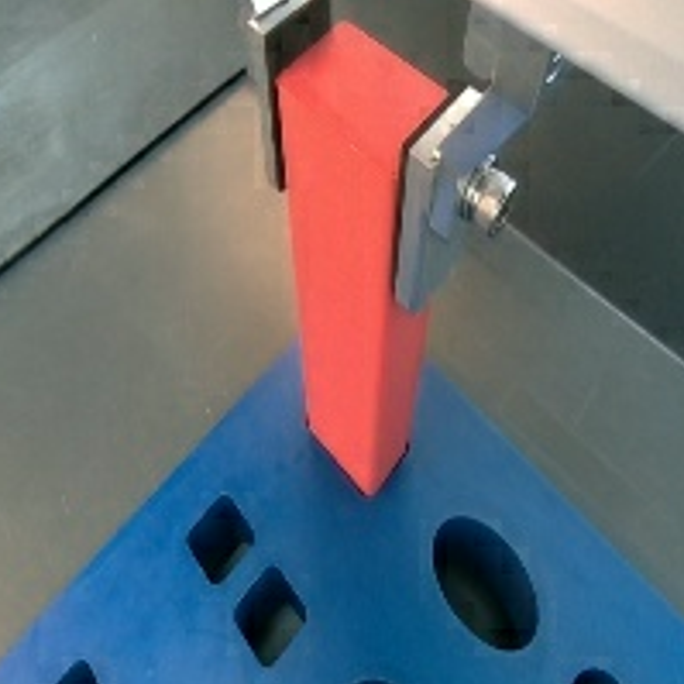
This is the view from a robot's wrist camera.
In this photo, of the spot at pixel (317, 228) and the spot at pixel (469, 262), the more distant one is the spot at pixel (469, 262).
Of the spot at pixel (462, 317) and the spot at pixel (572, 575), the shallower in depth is the spot at pixel (572, 575).
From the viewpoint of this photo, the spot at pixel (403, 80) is 0.120 m away.
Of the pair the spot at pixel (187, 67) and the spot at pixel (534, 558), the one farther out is the spot at pixel (187, 67).
